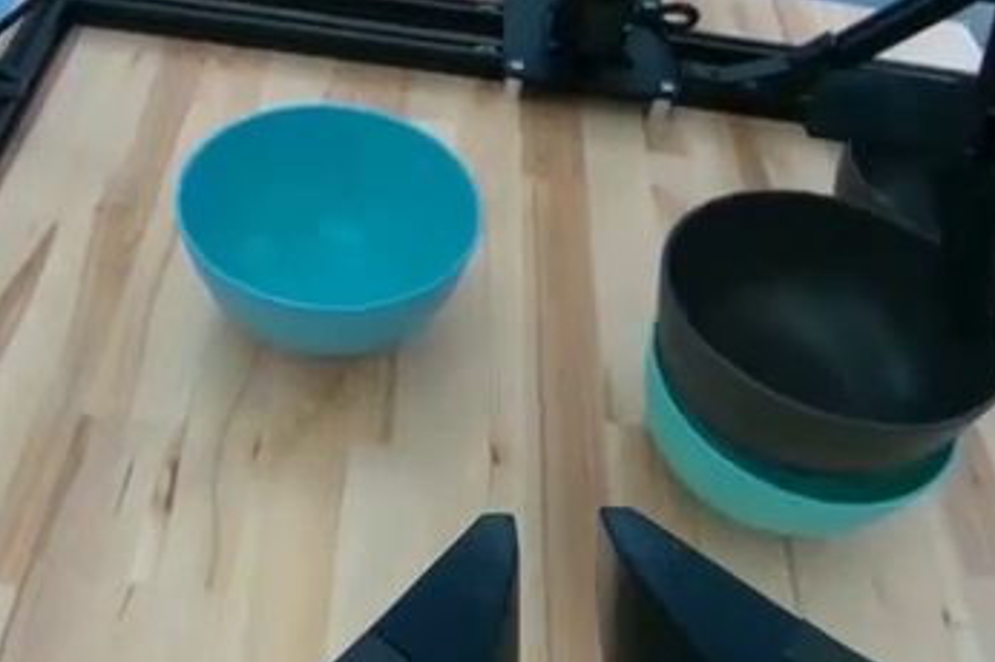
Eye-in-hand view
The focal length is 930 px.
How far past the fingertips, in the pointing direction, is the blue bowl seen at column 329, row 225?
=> approximately 43.1 cm
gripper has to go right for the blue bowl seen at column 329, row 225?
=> no
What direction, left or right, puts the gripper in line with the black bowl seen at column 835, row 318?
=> right
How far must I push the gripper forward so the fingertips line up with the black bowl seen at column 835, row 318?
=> approximately 34.8 cm
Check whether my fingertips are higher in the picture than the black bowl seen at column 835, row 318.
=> no
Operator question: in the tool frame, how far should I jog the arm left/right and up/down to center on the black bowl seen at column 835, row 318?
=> right by 17.1 cm; down by 6.8 cm
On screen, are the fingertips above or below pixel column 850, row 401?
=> below
